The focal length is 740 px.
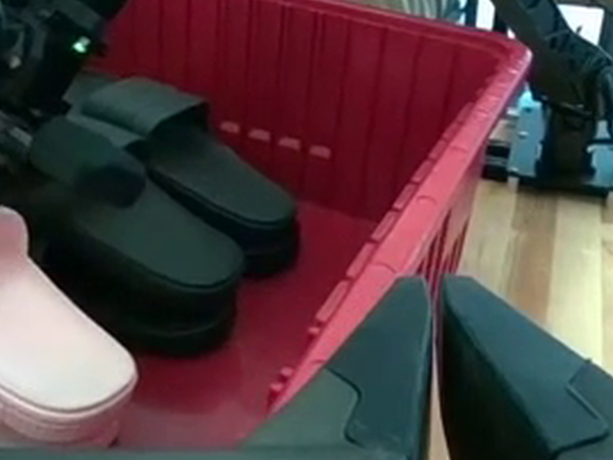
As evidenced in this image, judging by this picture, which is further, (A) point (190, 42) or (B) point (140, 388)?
(A) point (190, 42)

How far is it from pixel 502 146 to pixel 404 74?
27.6cm

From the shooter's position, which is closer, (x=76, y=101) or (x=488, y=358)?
(x=488, y=358)

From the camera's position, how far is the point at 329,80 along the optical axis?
0.670 meters

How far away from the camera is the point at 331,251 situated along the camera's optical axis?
669 millimetres

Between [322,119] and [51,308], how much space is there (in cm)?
32.3

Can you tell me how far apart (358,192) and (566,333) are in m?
0.233

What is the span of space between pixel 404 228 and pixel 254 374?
0.786ft

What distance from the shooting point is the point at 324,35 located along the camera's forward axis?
653 millimetres

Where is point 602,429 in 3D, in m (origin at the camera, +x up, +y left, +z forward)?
(-0.017, -0.025, 0.061)

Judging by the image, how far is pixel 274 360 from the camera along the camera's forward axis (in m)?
0.542

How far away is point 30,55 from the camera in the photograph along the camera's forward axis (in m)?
0.385

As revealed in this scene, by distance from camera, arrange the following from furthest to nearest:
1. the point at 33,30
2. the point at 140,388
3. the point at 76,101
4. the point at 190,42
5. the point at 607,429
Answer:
the point at 190,42
the point at 76,101
the point at 140,388
the point at 33,30
the point at 607,429

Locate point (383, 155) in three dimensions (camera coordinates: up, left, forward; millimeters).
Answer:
(69, -73, 677)

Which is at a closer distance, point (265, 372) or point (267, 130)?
point (265, 372)

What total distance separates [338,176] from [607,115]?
290 mm

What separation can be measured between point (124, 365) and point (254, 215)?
19.7cm

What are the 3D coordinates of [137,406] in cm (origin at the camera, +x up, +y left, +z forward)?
(-11.5, 10.9, 50.2)

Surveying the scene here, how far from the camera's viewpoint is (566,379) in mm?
70

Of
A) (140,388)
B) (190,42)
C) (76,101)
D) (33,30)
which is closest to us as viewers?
(33,30)

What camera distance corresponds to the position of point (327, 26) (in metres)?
0.647

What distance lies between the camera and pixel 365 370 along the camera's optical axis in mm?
74

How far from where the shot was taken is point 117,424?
47.6 centimetres
